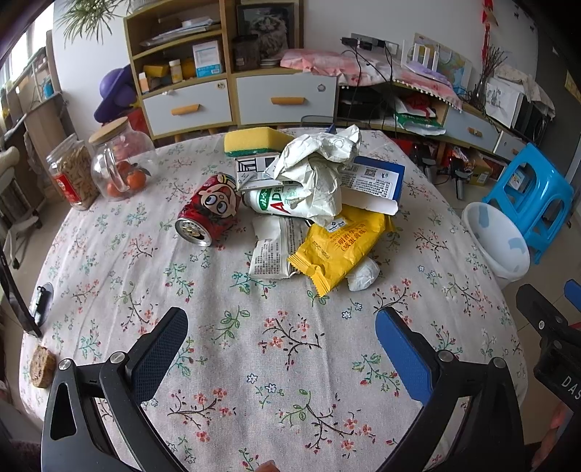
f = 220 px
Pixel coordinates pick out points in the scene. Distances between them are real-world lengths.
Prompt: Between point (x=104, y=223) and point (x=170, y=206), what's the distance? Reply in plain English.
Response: I get 13.2 cm.

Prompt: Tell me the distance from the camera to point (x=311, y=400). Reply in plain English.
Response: Estimated at 14.7 cm.

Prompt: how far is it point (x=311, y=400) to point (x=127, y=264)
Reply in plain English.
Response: Around 25.2 cm.

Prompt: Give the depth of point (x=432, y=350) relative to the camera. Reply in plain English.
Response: The depth is 6.4 cm.

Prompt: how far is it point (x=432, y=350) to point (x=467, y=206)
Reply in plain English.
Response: 41.1 cm or so.

